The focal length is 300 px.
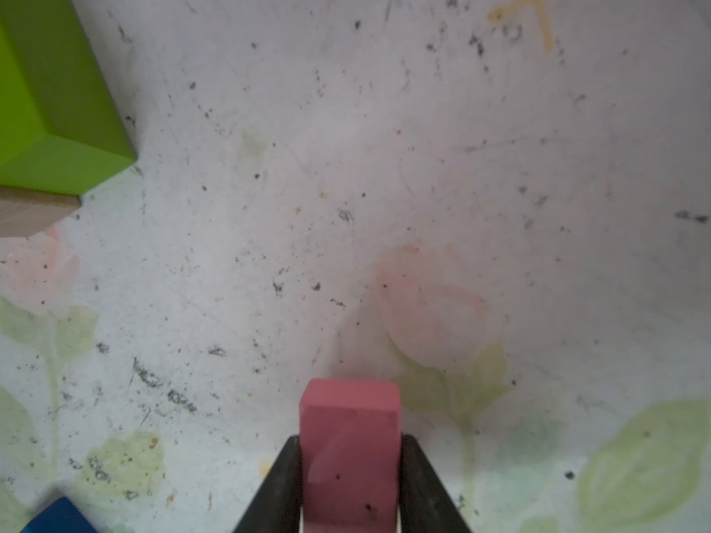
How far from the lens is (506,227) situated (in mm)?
96

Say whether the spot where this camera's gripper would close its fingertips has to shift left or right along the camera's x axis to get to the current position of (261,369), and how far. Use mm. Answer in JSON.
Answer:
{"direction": "left", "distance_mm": 33}

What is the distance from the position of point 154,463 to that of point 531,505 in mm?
149

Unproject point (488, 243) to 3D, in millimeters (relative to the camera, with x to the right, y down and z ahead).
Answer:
(43, -7, 97)

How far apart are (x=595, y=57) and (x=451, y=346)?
90mm

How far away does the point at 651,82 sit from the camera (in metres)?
0.09

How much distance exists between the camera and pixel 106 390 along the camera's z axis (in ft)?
0.40

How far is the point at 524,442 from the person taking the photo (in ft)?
0.33

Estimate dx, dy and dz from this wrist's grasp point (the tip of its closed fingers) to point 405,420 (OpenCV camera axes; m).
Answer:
(0.021, -0.003, 0.014)

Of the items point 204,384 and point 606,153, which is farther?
point 204,384

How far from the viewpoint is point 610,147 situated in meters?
0.09

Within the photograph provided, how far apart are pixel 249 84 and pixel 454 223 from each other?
81 millimetres

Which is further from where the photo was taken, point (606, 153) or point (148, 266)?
point (148, 266)

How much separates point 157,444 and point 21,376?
6.9 cm

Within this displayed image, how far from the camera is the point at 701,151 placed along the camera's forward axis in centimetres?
8.8

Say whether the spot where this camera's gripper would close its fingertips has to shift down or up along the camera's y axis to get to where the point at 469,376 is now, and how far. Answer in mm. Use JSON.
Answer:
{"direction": "up", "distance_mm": 19}

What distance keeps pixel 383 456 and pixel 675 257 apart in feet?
0.34

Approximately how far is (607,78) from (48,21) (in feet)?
0.55

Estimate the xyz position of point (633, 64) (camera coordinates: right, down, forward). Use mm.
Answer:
(78, -53, 88)

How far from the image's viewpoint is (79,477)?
0.420ft

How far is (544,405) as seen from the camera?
0.10 meters

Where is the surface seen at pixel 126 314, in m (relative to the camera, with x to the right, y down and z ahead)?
(-0.091, 0.018, 0.117)

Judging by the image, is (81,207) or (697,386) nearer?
(697,386)

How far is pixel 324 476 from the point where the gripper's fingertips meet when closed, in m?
0.01

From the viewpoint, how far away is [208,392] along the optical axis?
0.12 m
